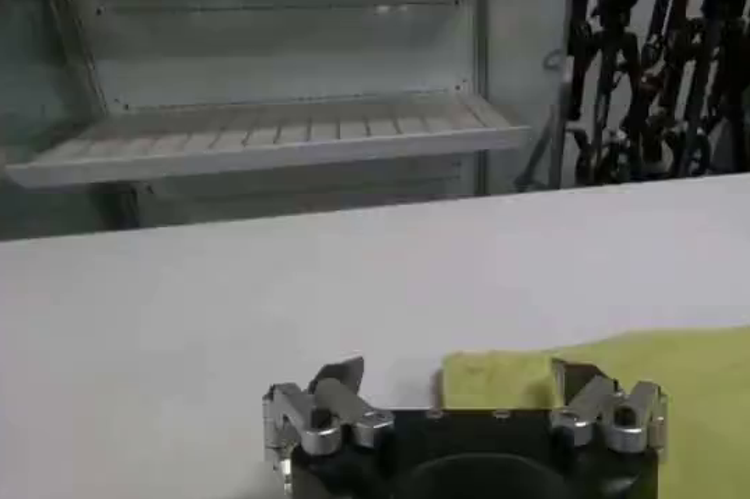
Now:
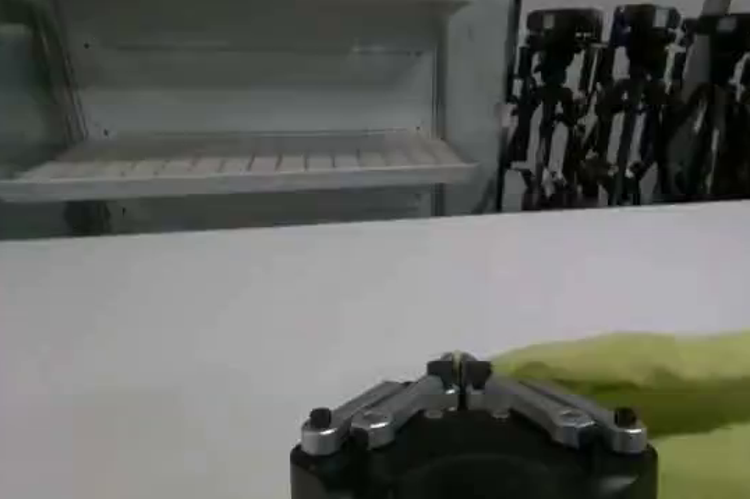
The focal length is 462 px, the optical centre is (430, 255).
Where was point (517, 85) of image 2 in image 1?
[572, 32]
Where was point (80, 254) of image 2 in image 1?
[77, 255]
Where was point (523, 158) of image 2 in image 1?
[576, 116]
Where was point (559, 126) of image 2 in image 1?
[623, 78]
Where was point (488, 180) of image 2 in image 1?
[538, 143]
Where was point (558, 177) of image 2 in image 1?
[619, 137]
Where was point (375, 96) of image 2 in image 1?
[410, 54]
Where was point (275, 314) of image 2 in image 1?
[310, 337]
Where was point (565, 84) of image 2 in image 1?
[628, 28]
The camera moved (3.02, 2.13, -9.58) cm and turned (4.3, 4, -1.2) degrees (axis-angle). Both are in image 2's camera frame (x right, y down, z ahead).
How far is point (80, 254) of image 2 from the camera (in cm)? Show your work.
Match in image 1: (77, 255)
Lens distortion: small
Corrected for the turn = (77, 255) rotated by (-4.3, -4, 1.2) degrees = (22, 283)
Parallax in x = 22 - 80 = -58 px
Pixels from centre = 22 - 430 = -408 px
Depth = (focal length * move right - pixels from centre * move ahead) / parallax = (462 * 3.02 - (-408) * (-9.58)) / (-58) = (1395.24 - 3908.64) / (-58) = -2513.4 / (-58) = 43.3 cm
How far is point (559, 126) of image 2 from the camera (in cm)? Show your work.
Match in image 1: (623, 78)
Lens distortion: small
Corrected for the turn = (623, 78) rotated by (-4.3, -4, 1.2) degrees = (585, 124)
Parallax in x = 585 - 559 = 26 px
Pixels from centre = 585 - 430 = 155 px
Depth = (focal length * move right - pixels from centre * move ahead) / parallax = (462 * 3.02 - 155 * (-9.58)) / 26 = (1395.24 - (-1484.9)) / 26 = 2880.14 / 26 = 110.8 cm
